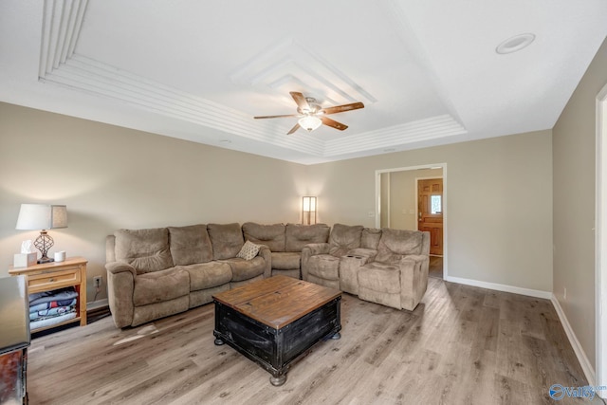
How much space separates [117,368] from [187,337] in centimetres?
60

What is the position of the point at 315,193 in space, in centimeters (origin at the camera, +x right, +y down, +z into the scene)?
(31, -25, 636)

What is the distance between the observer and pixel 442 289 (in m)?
3.94

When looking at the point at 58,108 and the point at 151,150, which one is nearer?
the point at 58,108

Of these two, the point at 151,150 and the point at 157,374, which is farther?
the point at 151,150

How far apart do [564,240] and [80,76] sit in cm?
548

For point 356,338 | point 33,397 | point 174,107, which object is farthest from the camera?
point 174,107

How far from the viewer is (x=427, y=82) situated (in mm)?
2695

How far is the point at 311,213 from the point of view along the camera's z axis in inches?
247

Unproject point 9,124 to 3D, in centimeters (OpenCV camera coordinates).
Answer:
(-326, -86, 269)

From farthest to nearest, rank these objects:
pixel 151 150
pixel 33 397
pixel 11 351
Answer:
pixel 151 150
pixel 33 397
pixel 11 351

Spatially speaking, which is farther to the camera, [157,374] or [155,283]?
[155,283]

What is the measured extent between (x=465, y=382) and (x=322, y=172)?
487 cm

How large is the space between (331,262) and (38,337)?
3.46 meters

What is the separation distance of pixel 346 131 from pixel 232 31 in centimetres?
299

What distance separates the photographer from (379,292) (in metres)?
3.33

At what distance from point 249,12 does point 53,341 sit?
11.6 ft

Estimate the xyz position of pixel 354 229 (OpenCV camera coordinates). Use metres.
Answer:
(0.94, 0.49, 4.49)

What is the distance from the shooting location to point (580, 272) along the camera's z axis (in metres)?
2.19

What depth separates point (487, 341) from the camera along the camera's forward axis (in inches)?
95.6

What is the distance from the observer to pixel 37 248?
2.80 m

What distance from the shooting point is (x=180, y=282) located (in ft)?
9.77

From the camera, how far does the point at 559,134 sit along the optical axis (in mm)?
3109
